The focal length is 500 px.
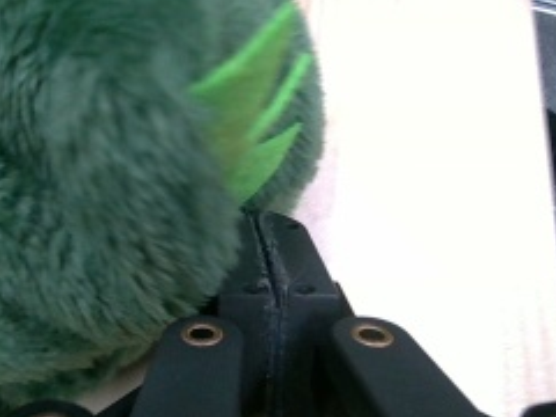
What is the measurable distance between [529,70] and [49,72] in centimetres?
16.9

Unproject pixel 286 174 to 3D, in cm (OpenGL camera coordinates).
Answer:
(0.1, 0.7, -11.0)

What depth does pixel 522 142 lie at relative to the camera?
17.3 cm

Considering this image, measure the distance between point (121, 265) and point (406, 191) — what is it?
0.344 ft

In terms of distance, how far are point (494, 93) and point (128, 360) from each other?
150 millimetres

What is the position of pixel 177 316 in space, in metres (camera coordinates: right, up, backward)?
(-0.016, -0.017, -0.078)

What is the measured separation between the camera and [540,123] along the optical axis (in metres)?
0.178

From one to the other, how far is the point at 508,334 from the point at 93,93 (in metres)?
0.123

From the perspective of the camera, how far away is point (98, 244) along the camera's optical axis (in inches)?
2.97

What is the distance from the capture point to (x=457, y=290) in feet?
0.474

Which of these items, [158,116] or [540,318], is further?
[540,318]

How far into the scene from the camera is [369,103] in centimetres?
16.8

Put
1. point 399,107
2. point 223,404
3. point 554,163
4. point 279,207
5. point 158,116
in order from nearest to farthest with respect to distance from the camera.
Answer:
1. point 223,404
2. point 158,116
3. point 279,207
4. point 399,107
5. point 554,163

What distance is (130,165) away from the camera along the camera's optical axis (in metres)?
0.079

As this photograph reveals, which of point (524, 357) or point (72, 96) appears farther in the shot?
point (524, 357)

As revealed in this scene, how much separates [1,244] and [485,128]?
14.9 centimetres

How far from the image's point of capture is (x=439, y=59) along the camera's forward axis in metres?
0.183

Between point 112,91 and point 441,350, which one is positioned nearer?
point 112,91

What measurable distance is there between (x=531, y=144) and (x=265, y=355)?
0.132 meters

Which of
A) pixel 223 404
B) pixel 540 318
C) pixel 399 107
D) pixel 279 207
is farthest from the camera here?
pixel 399 107

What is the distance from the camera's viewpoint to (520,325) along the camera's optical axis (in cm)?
14.4

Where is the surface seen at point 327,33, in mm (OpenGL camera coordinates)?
(16, 60, -178)

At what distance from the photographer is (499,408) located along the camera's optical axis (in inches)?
5.20
